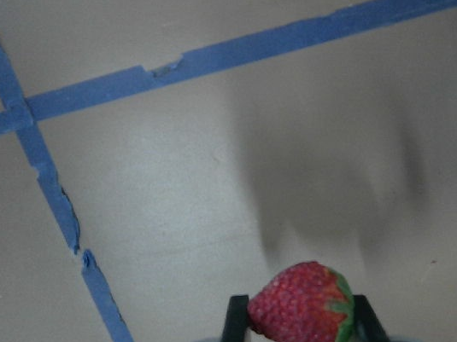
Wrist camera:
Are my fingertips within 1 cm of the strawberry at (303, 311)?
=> No.
